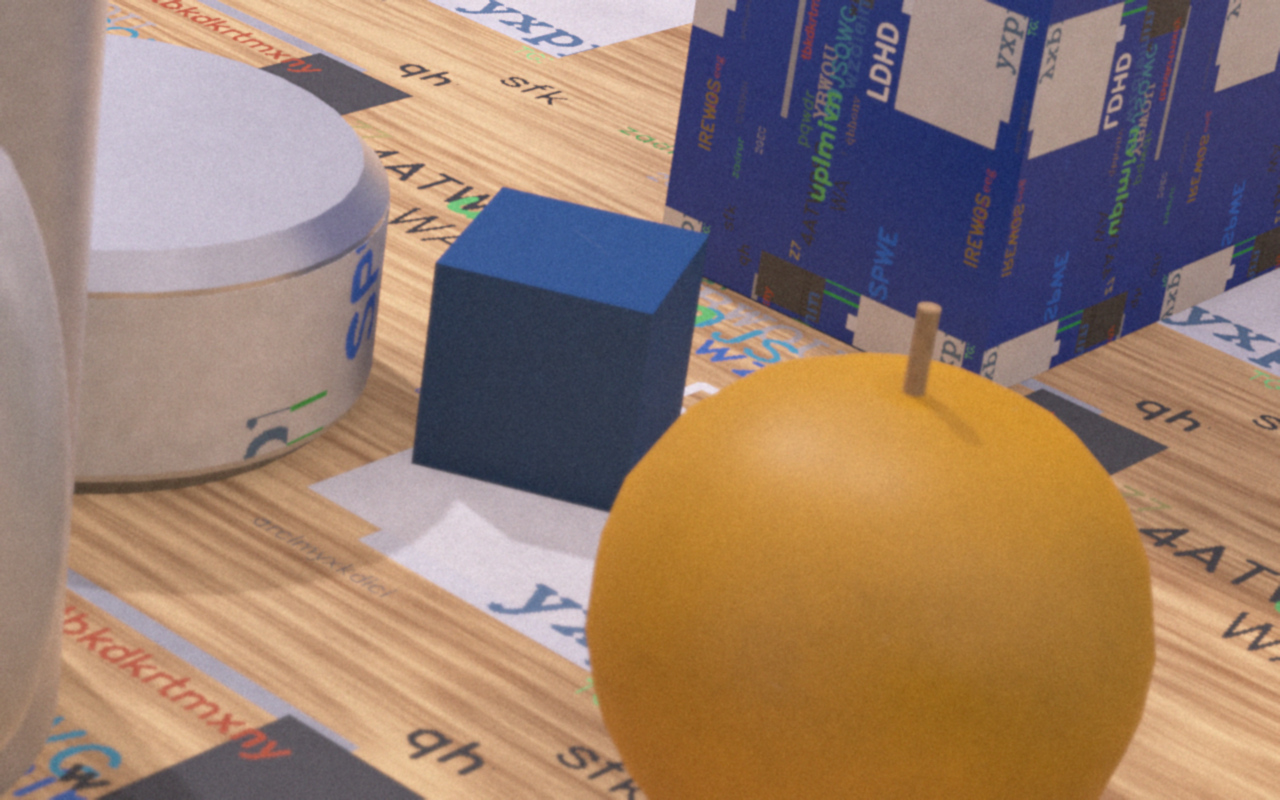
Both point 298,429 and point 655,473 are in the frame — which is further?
point 298,429

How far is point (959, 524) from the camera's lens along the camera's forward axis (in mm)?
360

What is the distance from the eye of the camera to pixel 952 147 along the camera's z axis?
1.649 feet

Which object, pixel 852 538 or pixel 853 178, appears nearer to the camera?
pixel 852 538

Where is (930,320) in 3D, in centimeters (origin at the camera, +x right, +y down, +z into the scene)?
(3.1, -0.8, 37.0)

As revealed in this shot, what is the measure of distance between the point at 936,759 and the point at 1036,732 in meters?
0.01

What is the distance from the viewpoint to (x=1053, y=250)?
0.51 metres

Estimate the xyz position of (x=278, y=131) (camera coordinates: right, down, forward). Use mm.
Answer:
(-50, -37, 479)

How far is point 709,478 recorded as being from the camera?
0.37 meters

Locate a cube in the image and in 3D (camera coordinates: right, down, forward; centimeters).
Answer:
[556, 347], at (-1.1, -0.7, 45.9)

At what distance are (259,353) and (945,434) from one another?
0.379 feet

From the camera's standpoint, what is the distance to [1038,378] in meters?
0.53

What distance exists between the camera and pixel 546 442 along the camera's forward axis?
46.5 cm

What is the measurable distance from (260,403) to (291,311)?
0.01 meters

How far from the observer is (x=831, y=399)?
373 millimetres

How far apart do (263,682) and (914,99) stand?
14.6cm

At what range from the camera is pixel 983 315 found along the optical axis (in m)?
0.51

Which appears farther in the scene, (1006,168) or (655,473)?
(1006,168)
